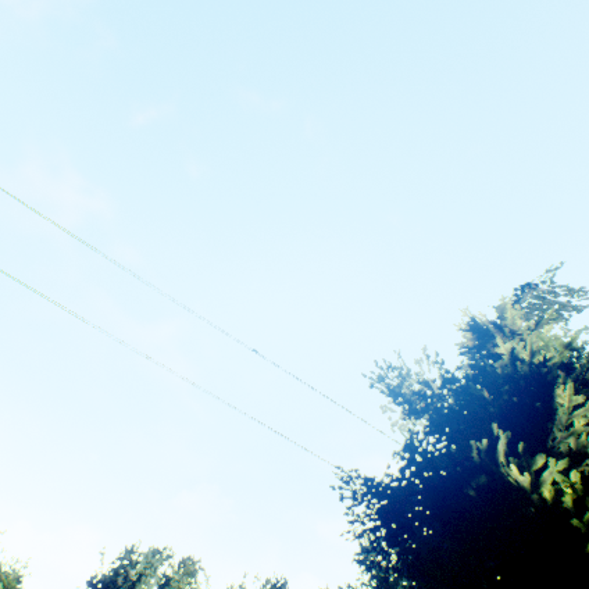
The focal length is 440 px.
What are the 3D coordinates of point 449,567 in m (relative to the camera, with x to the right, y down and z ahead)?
(2.00, 3.58, 5.69)

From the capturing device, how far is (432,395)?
11.4 m

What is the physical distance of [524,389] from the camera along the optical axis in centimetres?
629

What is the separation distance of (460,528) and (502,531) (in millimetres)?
782

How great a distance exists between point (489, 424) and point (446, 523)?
1.43 metres

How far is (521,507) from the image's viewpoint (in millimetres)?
5097

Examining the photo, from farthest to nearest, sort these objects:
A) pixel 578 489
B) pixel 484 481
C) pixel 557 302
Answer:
1. pixel 557 302
2. pixel 484 481
3. pixel 578 489

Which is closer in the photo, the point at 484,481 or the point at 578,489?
the point at 578,489

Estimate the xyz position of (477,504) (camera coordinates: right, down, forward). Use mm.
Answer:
(2224, 2620, 5430)

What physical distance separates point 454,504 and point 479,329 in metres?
3.32

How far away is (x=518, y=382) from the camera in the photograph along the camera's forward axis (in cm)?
631

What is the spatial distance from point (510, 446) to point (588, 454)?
0.96 metres

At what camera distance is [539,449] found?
252 inches

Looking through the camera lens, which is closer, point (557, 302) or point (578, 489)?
point (578, 489)

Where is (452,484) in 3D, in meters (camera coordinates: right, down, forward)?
(1.86, 2.30, 5.27)

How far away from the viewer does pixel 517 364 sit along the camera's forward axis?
647 centimetres

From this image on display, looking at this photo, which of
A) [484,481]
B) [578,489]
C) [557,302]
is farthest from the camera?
[557,302]

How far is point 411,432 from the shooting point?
11626mm

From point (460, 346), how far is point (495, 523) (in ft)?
11.4

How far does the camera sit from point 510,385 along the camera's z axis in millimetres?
6253

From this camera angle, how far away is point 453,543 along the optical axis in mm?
5934

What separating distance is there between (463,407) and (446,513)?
205cm
